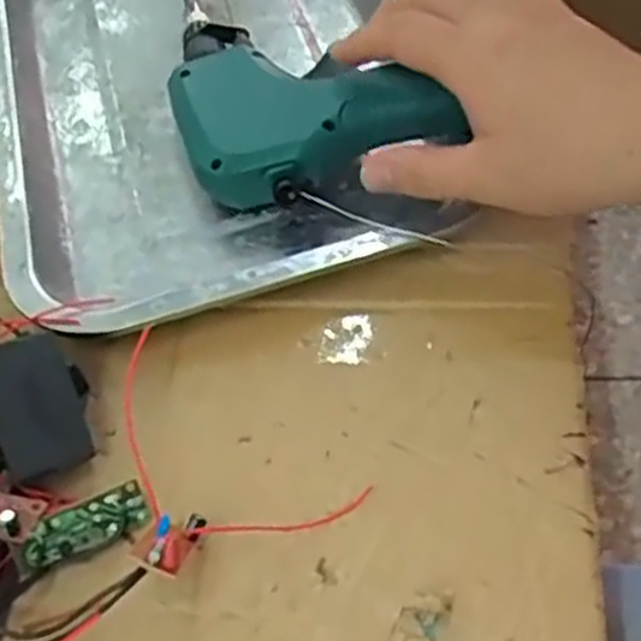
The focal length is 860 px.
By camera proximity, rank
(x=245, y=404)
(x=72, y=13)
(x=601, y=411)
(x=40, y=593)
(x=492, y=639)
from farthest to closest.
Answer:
(x=601, y=411) > (x=72, y=13) > (x=245, y=404) > (x=40, y=593) > (x=492, y=639)

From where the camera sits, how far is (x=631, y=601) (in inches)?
16.56

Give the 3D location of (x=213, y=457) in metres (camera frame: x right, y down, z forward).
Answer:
(-0.039, 0.050, 0.319)

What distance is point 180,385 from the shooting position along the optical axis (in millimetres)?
337

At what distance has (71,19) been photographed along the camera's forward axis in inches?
19.45

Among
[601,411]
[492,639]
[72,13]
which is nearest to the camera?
[492,639]

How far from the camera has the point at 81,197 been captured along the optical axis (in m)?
0.408

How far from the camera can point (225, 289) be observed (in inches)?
13.41

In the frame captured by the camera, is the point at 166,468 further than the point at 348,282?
No

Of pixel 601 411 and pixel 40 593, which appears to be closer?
pixel 40 593

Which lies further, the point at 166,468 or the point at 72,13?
the point at 72,13

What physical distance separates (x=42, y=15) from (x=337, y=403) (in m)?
0.312

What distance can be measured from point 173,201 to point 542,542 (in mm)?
219

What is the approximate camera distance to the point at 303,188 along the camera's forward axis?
35.8 centimetres

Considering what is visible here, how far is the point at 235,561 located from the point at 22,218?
177mm

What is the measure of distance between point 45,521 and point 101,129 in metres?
0.212

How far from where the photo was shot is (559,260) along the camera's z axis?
35.1 centimetres

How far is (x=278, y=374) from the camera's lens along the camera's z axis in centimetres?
33.7

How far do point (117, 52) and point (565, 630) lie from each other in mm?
362

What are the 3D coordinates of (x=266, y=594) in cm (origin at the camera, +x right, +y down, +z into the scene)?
(-1.8, 9.1, 28.8)

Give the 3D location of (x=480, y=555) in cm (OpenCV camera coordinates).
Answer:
(5.4, 7.9, 28.7)

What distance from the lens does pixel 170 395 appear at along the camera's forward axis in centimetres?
33.4

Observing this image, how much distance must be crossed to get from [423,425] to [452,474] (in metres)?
0.022
